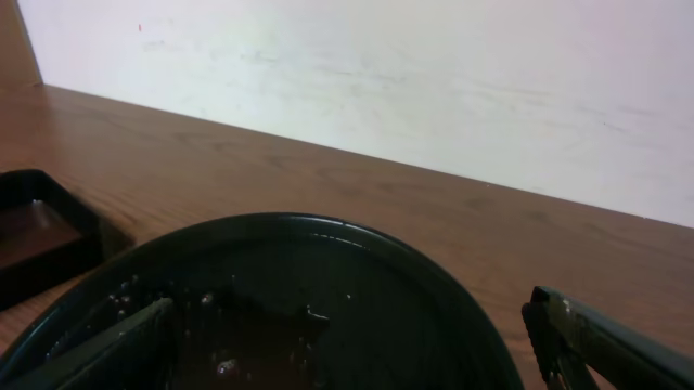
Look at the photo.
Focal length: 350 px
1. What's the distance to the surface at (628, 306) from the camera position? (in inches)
about 14.3 inches
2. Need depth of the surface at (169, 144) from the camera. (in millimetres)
about 589 millimetres
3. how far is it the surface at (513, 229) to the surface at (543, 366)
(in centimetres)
about 42.3 centimetres
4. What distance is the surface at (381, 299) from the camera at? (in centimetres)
about 31.6 centimetres
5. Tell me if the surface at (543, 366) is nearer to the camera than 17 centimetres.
yep
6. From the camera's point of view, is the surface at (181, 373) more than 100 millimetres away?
yep
